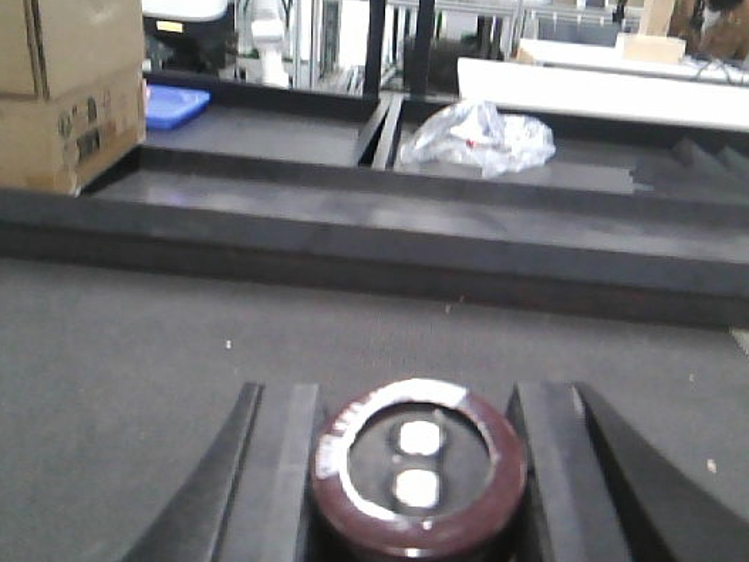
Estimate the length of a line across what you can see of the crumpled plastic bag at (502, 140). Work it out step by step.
True size: about 29.1 cm
Opposite edges: (415, 131), (554, 146)
Size in the image = sqrt((554 - 415)^2 + (146 - 131)^2) = 140 px
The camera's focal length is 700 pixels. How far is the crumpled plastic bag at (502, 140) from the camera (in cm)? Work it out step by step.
Depth = focal length * true size / size in the image = 700 * 29.1 / 140 = 145.5 cm
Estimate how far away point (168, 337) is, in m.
0.617
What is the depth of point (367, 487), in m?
0.086
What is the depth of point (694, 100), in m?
2.044
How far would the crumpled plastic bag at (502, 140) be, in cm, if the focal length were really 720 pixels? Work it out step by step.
Depth = focal length * true size / size in the image = 720 * 29.1 / 140 = 149.7 cm
